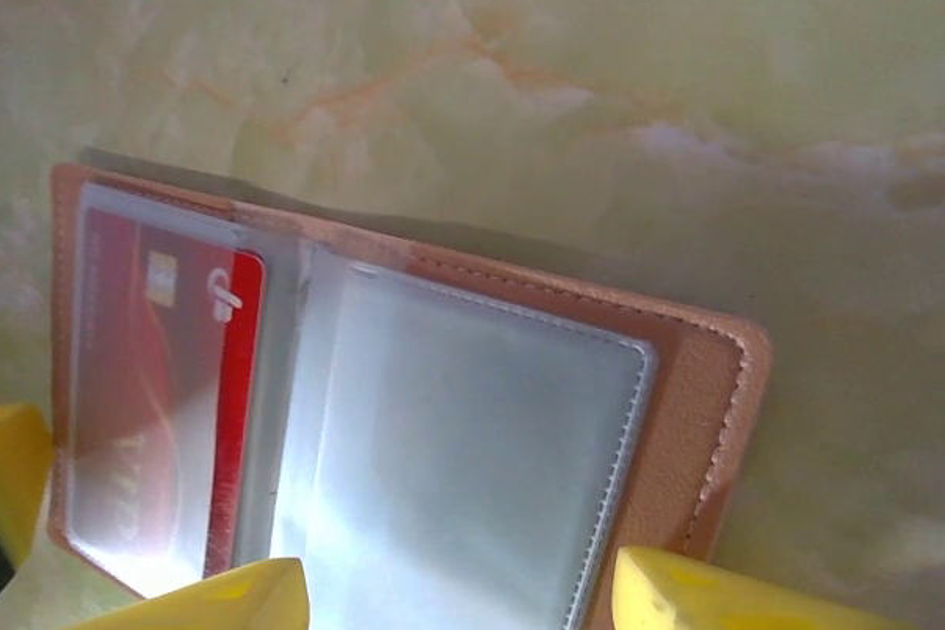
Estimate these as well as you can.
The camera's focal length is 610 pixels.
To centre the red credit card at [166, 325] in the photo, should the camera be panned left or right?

left

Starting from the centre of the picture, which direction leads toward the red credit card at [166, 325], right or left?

left

